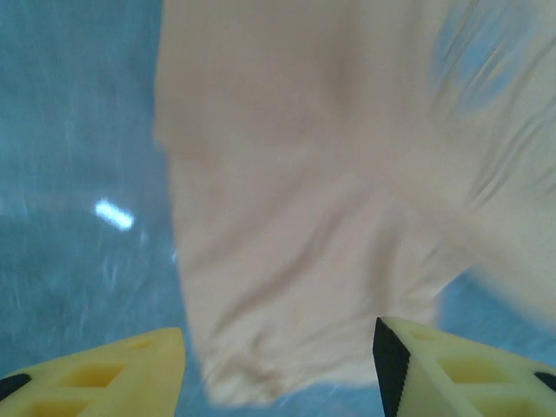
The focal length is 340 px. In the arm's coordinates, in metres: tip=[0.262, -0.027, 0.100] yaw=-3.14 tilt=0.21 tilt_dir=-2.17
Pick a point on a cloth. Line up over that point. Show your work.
Cloth: pixel (336, 135)
Spot straight below the gripper: (258, 229)
Error right in the picture ≈ 0.039 m
Error up in the picture ≈ 0.048 m
Picture right, in the arm's axes = (cos(yaw), sin(yaw)) = (cos(-3.14), sin(-3.14)) = (-1.000, -0.002)
Picture up, in the arm's axes = (-sin(yaw), cos(yaw)) = (0.002, -1.000)
Move = error right · picture right + error up · picture up = 0.039 · (-1.000, -0.002) + 0.048 · (0.002, -1.000) = (-0.039, -0.048) m
Goal = tip + move = (0.262, -0.027) + (-0.039, -0.048) = (0.223, -0.075) m
Length of the move = √((-0.039)² + (-0.048)²) = 0.062 m
Lined up already (within 0.02 m)? 0.062 ≥ 0.02, so no
